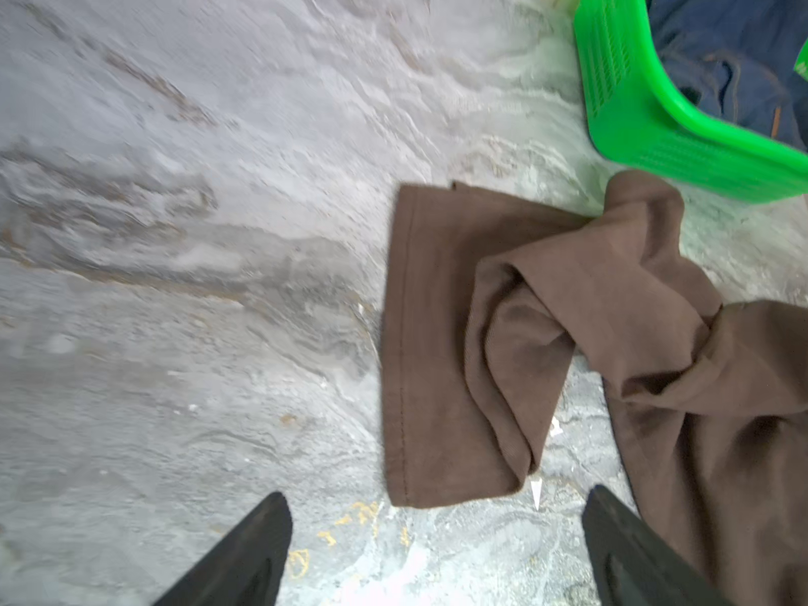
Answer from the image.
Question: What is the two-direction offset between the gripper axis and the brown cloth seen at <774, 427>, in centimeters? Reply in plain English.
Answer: To line the gripper up with the brown cloth seen at <774, 427> in its own frame, it should move 31.9 centimeters right and 14.2 centimeters down.

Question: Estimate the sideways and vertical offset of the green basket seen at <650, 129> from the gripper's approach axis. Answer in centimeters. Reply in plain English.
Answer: The sideways and vertical offset from the gripper's axis to the green basket seen at <650, 129> is 20.1 centimeters right and 8.9 centimeters up.

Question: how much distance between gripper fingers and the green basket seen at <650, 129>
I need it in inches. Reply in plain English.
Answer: Measured at the fingertips, my distance to the green basket seen at <650, 129> is 14.1 inches.

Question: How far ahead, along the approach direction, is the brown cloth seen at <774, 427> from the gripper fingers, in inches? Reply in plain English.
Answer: The remaining forward travel before the fingers are even with the brown cloth seen at <774, 427> is 6.8 inches.

